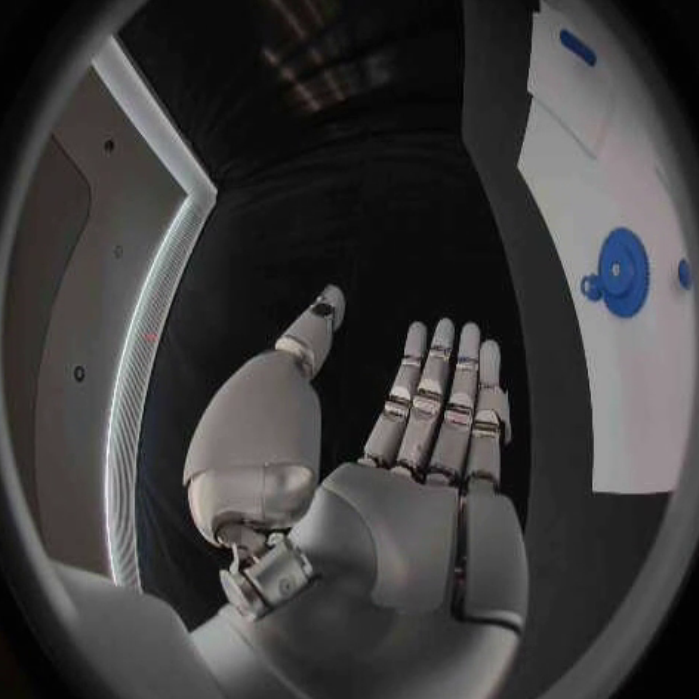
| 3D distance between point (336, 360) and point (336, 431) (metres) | 0.171 |
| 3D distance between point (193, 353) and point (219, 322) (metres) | 0.209 |
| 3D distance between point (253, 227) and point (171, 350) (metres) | 0.738 |
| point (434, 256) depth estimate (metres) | 0.629 |
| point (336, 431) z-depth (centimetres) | 56.1 |
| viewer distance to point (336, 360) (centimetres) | 61.8 |
